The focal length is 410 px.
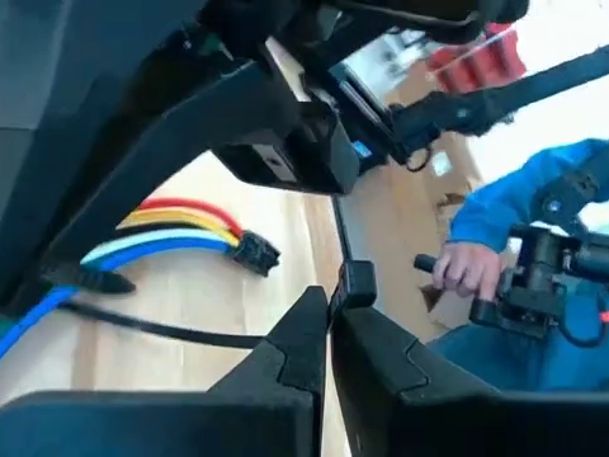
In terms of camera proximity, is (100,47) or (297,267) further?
(297,267)

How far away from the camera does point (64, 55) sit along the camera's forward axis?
0.069 metres

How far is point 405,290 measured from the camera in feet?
8.766

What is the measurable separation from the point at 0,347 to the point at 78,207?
7.7cm

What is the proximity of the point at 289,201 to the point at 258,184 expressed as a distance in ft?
0.504

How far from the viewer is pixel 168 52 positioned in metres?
0.097

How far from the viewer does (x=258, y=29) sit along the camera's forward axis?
3.70 inches

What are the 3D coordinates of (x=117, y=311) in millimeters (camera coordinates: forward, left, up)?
(168, 79, -35)

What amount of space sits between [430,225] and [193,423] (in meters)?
2.868

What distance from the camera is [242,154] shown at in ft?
0.545

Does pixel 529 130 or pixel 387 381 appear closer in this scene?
pixel 387 381

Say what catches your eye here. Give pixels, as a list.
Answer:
- thin dark strand (182,333)

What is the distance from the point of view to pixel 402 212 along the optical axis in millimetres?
2833

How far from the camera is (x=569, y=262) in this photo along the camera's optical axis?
485 mm

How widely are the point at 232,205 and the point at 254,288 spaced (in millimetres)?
56

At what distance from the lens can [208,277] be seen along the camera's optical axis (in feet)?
0.725

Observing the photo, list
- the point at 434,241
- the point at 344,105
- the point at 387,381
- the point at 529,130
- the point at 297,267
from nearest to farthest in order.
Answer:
the point at 387,381 < the point at 297,267 < the point at 344,105 < the point at 434,241 < the point at 529,130

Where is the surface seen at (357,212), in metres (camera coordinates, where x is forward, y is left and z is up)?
(2.886, -0.361, 0.110)
